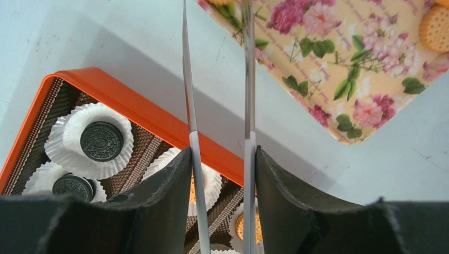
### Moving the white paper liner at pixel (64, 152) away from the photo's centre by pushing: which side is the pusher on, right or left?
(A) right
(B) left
A

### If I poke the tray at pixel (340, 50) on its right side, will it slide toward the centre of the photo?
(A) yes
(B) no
A

